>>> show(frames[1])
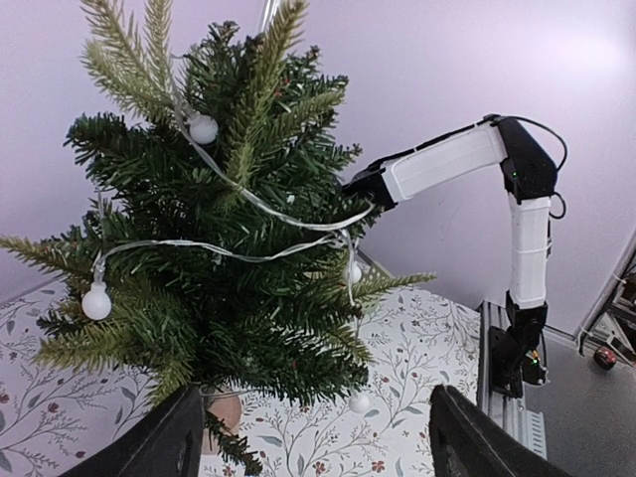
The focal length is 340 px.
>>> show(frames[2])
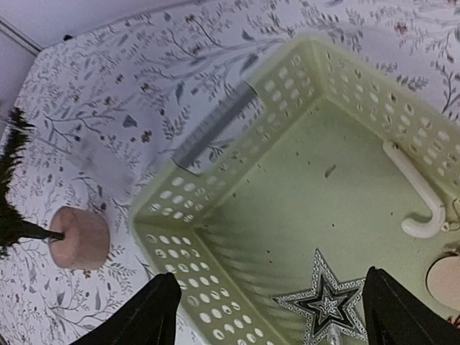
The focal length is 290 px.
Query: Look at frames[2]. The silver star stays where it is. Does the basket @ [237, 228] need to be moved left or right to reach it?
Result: Right.
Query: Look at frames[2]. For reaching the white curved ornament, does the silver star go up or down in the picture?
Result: Up.
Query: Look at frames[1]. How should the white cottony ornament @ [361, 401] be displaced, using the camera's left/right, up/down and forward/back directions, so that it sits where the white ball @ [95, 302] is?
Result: Left: 171 mm, up: 196 mm, back: 282 mm.
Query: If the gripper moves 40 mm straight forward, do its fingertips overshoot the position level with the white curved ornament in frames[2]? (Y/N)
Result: N.
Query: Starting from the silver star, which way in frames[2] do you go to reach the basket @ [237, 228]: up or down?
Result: Up.
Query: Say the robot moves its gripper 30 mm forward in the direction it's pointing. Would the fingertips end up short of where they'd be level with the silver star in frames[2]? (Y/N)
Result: Y.
